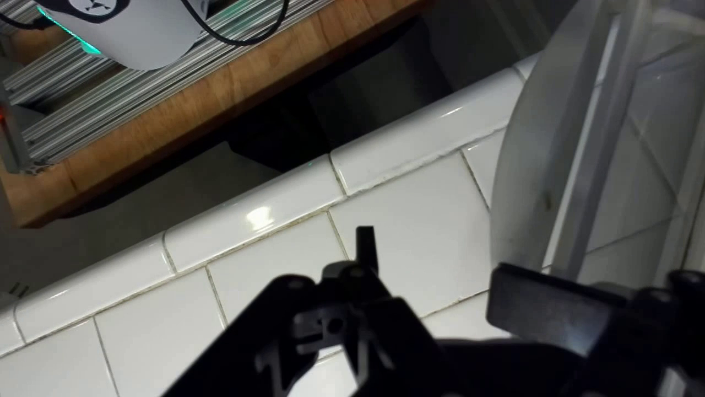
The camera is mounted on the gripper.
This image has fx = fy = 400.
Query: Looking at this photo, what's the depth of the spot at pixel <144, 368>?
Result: 33.4 cm
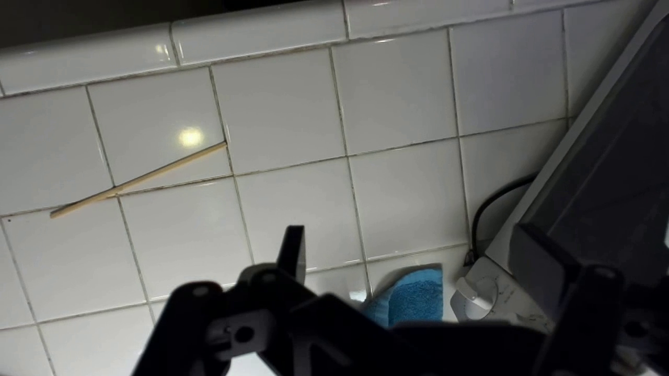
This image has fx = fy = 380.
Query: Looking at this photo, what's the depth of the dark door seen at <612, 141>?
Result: 32.4 cm
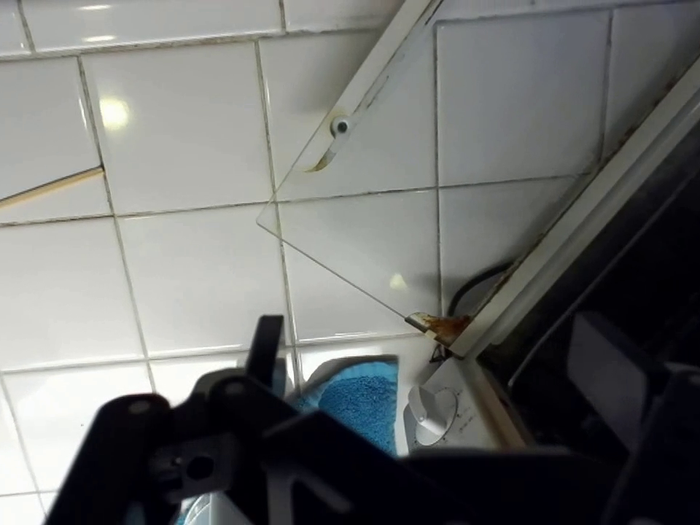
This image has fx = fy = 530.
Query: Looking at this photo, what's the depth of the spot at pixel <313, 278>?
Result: 39.0 cm
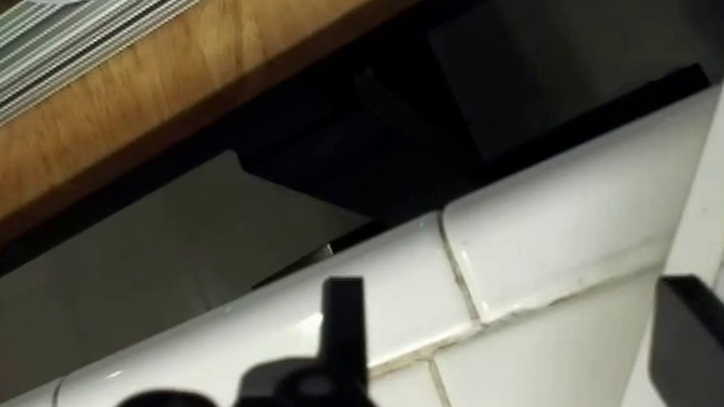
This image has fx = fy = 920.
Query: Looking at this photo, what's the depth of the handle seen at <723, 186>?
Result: 22.6 cm
